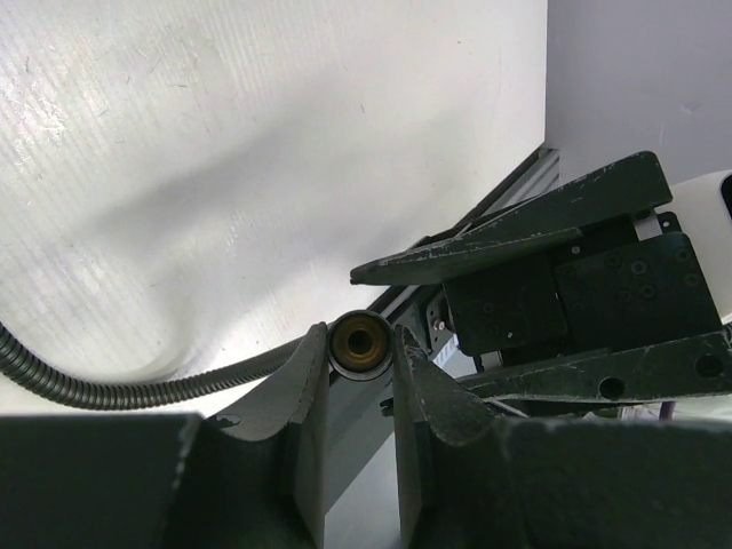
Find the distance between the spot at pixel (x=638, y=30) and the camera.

21.8 in

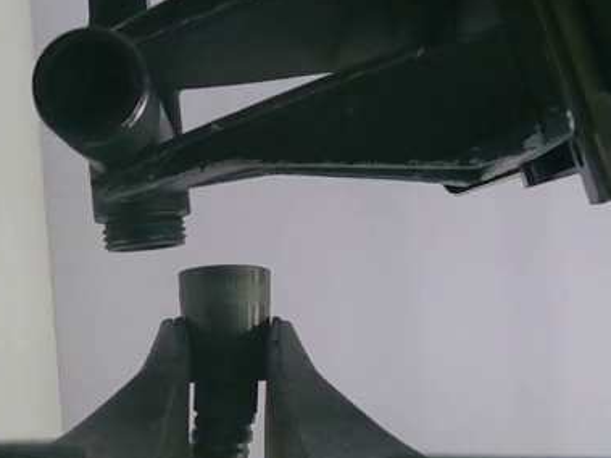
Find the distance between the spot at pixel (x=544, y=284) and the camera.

28.0 in

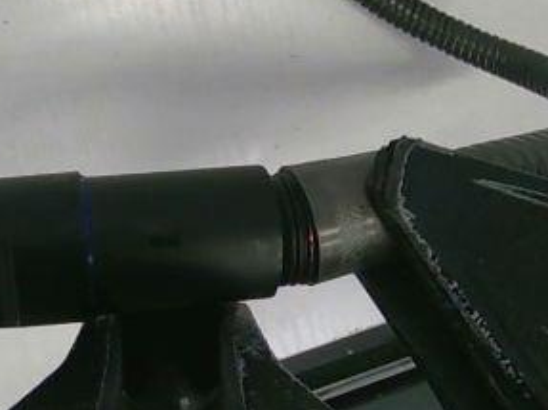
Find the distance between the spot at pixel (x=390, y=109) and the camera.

12.6 in

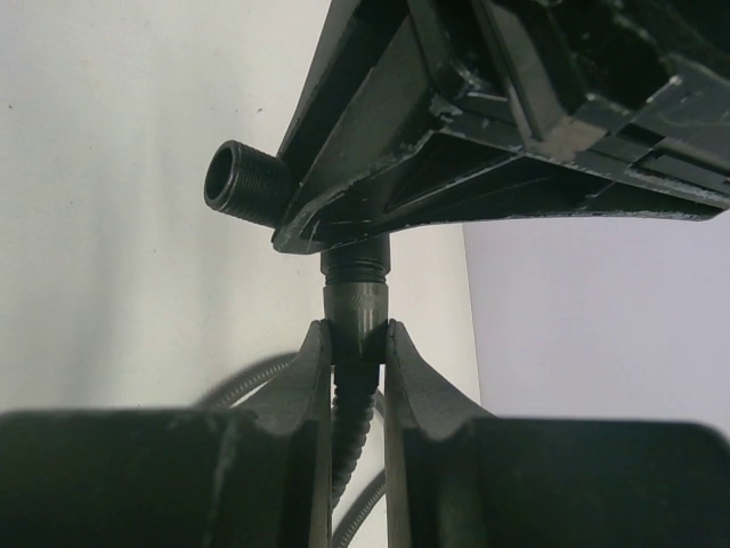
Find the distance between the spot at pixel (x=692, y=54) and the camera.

2.4 in

